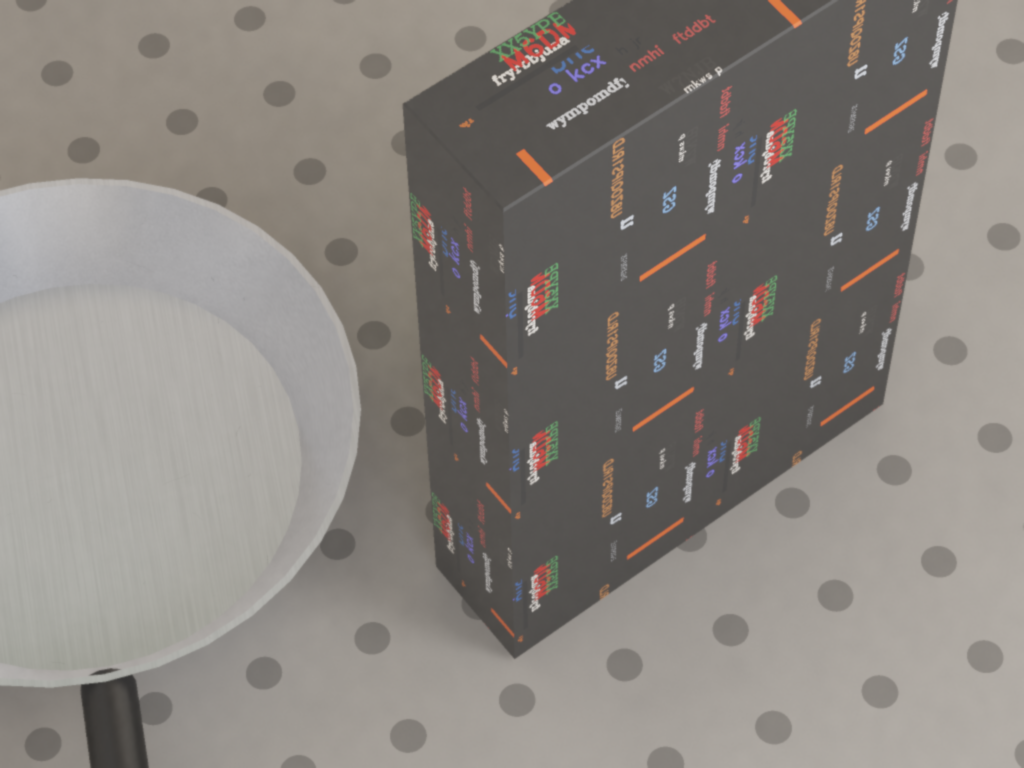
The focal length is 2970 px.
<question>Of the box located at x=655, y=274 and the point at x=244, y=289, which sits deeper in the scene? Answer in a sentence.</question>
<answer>Of the two, the box located at x=655, y=274 and the point at x=244, y=289, the farther is the point at x=244, y=289.</answer>
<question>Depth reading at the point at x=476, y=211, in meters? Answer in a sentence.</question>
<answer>From the viewpoint of this photo, the point at x=476, y=211 is 0.94 meters away.</answer>
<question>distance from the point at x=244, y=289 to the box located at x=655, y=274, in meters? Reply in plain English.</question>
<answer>Straight-line distance, the point at x=244, y=289 to the box located at x=655, y=274: 0.29 meters.</answer>
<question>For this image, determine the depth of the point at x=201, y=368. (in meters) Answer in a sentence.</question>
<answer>From where the picture was taken, the point at x=201, y=368 is about 1.27 meters away.</answer>
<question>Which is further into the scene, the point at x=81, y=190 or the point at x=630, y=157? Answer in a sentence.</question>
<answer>As for the point at x=81, y=190 and the point at x=630, y=157, the farther away is the point at x=81, y=190.</answer>
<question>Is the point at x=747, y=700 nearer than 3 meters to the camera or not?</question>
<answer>Yep</answer>
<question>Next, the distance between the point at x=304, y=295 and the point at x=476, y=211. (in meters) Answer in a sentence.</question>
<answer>The Euclidean distance from the point at x=304, y=295 to the point at x=476, y=211 measures 0.31 meters.</answer>
